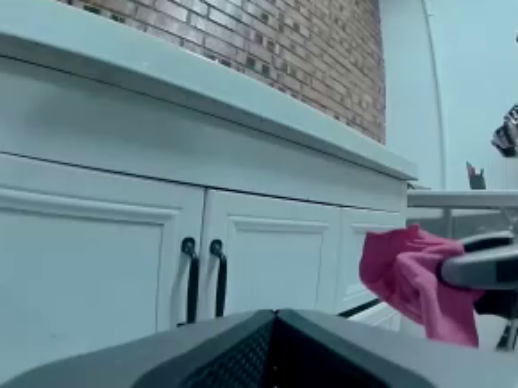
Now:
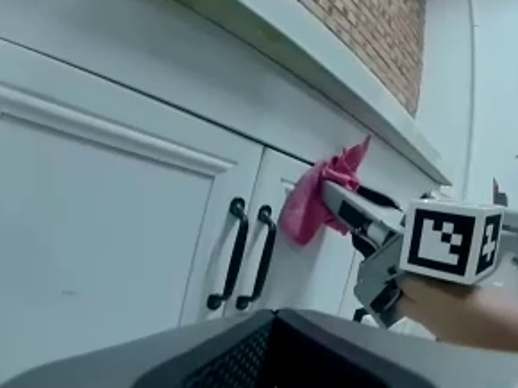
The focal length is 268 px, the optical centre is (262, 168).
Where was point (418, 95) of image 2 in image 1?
[384, 92]
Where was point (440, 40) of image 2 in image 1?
[397, 35]
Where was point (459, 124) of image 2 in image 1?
[428, 113]
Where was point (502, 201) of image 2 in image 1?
[480, 183]
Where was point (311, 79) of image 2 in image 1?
[240, 121]
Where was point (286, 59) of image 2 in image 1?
[212, 110]
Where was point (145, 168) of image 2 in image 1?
[103, 228]
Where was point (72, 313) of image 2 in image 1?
[65, 352]
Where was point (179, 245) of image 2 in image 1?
[144, 285]
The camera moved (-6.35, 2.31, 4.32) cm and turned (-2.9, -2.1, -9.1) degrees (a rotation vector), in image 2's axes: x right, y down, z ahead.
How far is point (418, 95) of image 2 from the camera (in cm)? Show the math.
Match in image 1: (384, 92)
Lens distortion: too large to triangulate
Estimated depth ≈ 164.5 cm
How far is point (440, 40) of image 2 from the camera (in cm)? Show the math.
Match in image 1: (397, 35)
Lens distortion: too large to triangulate
Estimated depth ≈ 161.5 cm
